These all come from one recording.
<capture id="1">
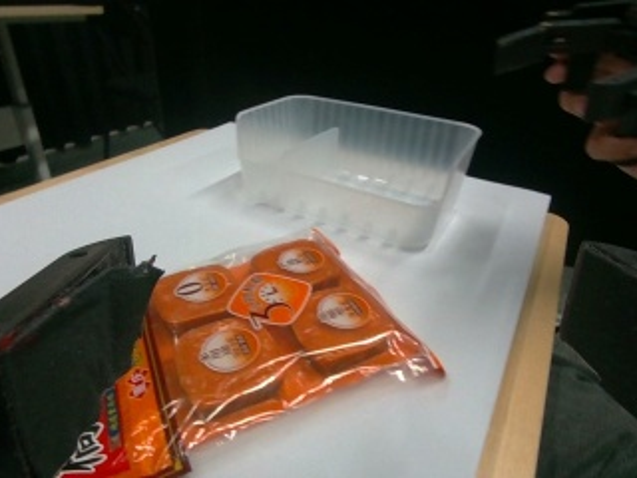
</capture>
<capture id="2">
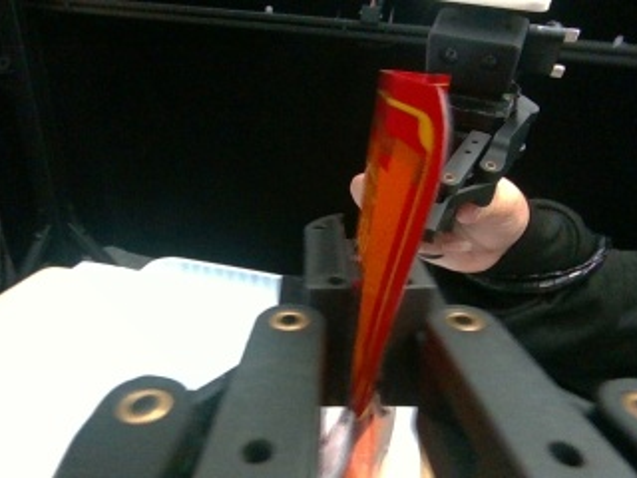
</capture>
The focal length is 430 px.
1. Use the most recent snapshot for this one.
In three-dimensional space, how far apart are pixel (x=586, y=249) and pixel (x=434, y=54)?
20 centimeters.
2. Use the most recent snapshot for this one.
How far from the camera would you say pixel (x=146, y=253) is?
155 centimeters.
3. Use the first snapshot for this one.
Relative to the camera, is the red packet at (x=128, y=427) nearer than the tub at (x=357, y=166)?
Yes.
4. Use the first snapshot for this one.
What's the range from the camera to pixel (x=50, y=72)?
211 centimeters.
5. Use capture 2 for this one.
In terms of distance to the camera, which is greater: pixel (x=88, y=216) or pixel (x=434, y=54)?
Pixel (x=88, y=216).
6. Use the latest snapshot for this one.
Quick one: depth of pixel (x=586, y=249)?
32 centimeters.
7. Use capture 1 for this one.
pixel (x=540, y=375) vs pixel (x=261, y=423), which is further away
Pixel (x=540, y=375).
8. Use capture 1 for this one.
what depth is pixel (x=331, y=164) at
53 centimeters.
